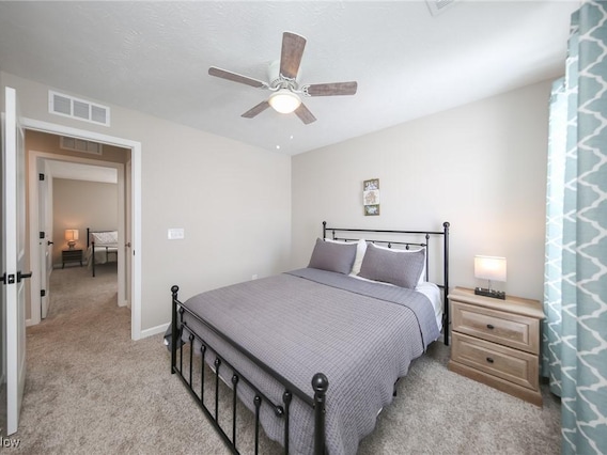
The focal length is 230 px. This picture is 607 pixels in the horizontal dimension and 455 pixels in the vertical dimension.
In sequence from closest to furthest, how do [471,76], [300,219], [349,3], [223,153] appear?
1. [349,3]
2. [471,76]
3. [223,153]
4. [300,219]

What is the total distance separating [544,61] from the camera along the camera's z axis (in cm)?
185

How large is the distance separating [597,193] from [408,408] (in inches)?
67.3

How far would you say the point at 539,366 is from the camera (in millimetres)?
1867

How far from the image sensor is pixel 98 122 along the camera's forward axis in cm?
243

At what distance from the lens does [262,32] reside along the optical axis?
1.55m

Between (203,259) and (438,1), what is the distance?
3372 mm

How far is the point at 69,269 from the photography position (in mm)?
6122

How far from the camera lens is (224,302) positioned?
1968 millimetres

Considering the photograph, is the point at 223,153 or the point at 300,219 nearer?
the point at 223,153

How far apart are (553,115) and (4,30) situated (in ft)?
13.0

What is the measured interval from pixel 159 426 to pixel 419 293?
2.29 meters

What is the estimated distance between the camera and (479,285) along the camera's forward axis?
2434 mm

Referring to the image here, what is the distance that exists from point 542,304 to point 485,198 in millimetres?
1060

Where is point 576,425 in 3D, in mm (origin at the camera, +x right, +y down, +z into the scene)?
(1329, 967, 1151)

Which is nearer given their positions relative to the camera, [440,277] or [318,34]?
[318,34]

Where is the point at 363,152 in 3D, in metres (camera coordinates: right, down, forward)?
(0.86, -1.07, 3.35)

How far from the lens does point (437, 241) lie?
2749 mm

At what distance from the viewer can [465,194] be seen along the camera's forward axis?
2.52 metres

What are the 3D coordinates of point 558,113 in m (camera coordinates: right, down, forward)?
(1.96, -0.87, 1.82)

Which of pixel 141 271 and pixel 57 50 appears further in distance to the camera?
pixel 141 271

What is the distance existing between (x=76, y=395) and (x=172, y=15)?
2.78 metres

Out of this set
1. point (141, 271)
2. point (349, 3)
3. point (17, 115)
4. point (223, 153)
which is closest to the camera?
point (349, 3)
